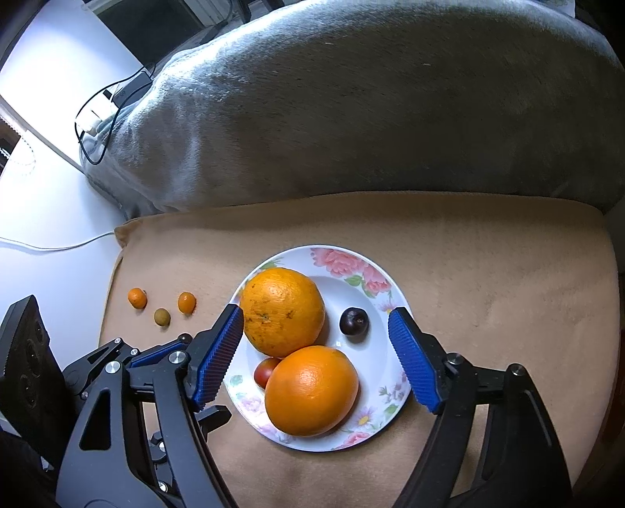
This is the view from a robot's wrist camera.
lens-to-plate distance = 16.3 centimeters
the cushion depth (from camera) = 16.8 centimeters
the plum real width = 2.5 centimeters
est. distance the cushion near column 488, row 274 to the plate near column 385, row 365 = 11.8 centimeters
